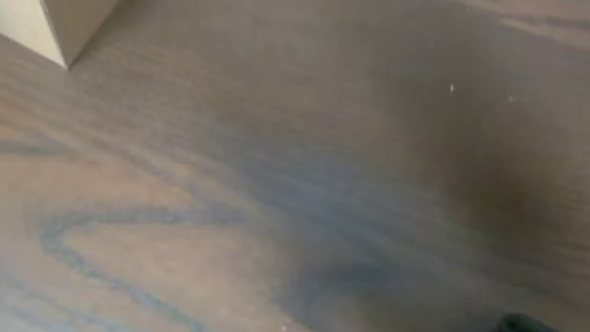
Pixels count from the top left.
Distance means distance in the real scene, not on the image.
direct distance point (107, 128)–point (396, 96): 17.3 cm
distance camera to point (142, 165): 34.5 cm
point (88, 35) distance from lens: 36.2 cm
